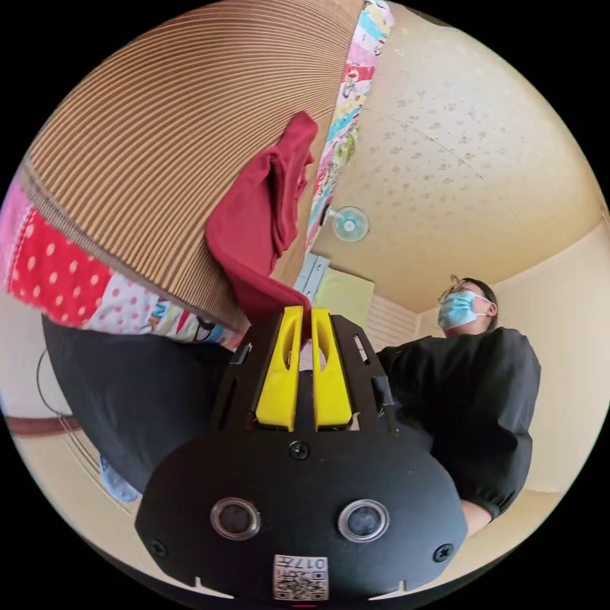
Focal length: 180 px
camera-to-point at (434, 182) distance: 1132 millimeters
